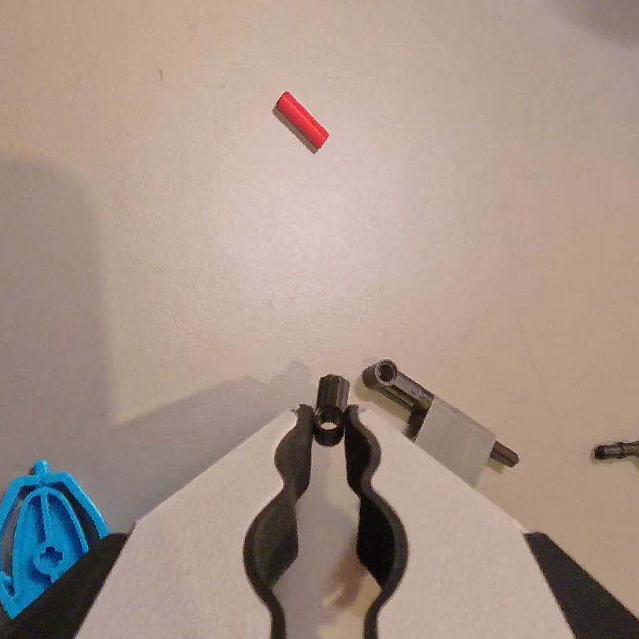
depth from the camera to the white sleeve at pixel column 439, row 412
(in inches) 7.1 inches.
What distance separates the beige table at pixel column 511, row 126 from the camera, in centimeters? 22.0 centimeters.
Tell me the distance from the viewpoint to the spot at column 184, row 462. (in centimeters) 15.8 centimeters.
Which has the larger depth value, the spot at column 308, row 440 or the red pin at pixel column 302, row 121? The red pin at pixel column 302, row 121.
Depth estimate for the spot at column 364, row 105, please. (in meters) 0.202 meters.
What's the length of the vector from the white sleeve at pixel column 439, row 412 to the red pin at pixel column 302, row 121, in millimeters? 87 millimeters.
